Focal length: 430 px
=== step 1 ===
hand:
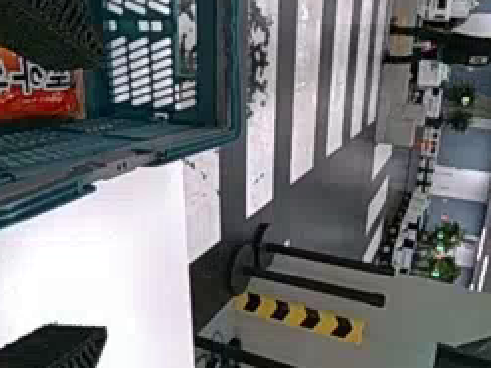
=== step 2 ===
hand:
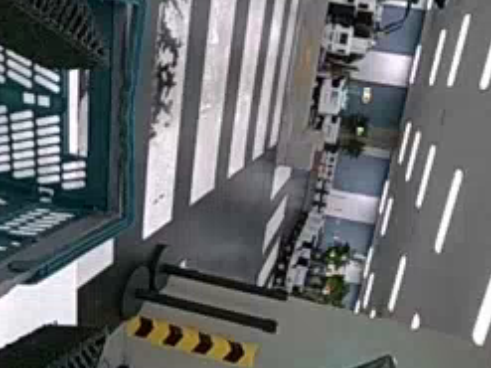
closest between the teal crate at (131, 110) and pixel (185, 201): the teal crate at (131, 110)
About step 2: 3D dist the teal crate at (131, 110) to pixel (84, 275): 1.87 m
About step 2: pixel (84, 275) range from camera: 2.06 m
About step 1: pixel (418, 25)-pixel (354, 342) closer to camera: pixel (354, 342)
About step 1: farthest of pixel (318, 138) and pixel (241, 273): pixel (318, 138)
